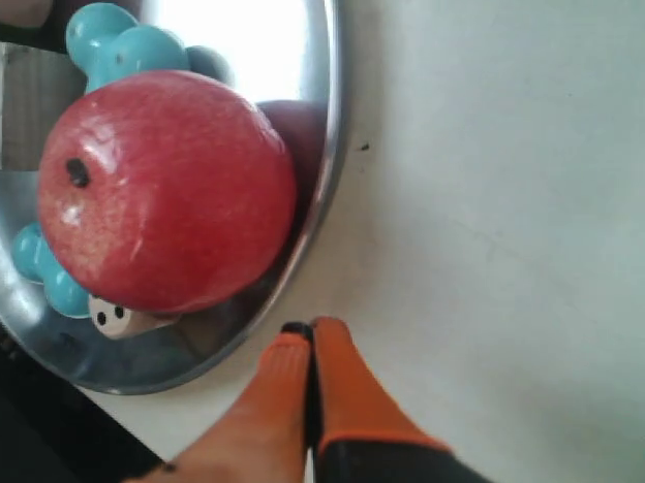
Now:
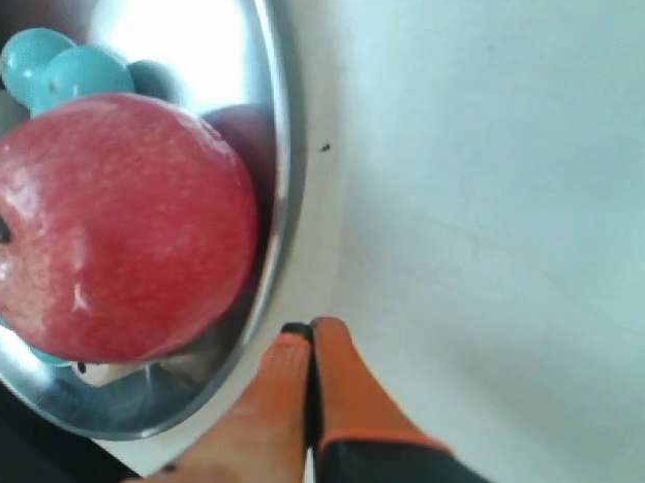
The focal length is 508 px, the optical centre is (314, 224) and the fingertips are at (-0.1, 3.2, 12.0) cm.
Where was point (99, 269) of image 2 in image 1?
[168, 221]
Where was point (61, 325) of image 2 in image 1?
[122, 267]
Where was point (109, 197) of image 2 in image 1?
[185, 160]
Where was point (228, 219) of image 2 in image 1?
[277, 196]
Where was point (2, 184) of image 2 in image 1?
[87, 135]
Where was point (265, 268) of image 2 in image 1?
[297, 247]
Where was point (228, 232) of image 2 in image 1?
[275, 208]
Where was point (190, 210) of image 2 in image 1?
[249, 182]
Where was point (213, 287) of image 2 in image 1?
[254, 255]
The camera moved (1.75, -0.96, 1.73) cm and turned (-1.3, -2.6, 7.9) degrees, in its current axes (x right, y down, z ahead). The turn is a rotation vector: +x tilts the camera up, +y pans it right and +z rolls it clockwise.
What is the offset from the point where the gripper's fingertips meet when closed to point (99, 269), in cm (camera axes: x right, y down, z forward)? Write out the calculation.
In image 1: (168, 221)
Lens distortion: small
Corrected for the turn = (168, 221) rotated by (1.3, 2.6, -7.9) degrees = (193, 228)
Parallax in x = 193 - 99 = 94 px
Pixels from centre = 193 - 314 = -121 px
Depth = (focal length · move right - pixels from centre · move ahead) / parallax = (508 · 1.75 - (-121) · 1.73) / 94 = (889 - (-209.33)) / 94 = 1098.33 / 94 = 11.7 cm
Right of the camera = (x - centre x) · depth / focal length = (99 - 314) · 11.7 / 508 = -5.0 cm
Down from the camera = (y - centre y) · depth / focal length = (269 - 224) · 11.7 / 508 = 1.0 cm
From the fingertips = (right, down, depth) - fingertips = (-5.0, 1.0, 11.7) - (-0.1, 3.2, 12.0) = (-4.9, -2.2, -0.3) cm
Between the fingers? no
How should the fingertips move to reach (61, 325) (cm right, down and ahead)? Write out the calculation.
In image 1: (122, 267)
Lens distortion: small
Corrected for the turn = (122, 267) rotated by (1.3, 2.6, -7.9) degrees = (155, 279)
Parallax in x = 155 - 61 = 94 px
Pixels from centre = 155 - 314 = -159 px
Depth = (focal length · move right - pixels from centre · move ahead) / parallax = (508 · 1.75 - (-159) · 1.73) / 94 = (889 - (-275.07)) / 94 = 1164.07 / 94 = 12.4 cm
Right of the camera = (x - centre x) · depth / focal length = (61 - 314) · 12.4 / 508 = -6.2 cm
Down from the camera = (y - centre y) · depth / focal length = (325 - 224) · 12.4 / 508 = 2.5 cm
From the fingertips = (right, down, depth) - fingertips = (-6.2, 2.5, 12.4) - (-0.1, 3.2, 12.0) = (-6.1, -0.7, 0.4) cm
Between the fingers? no
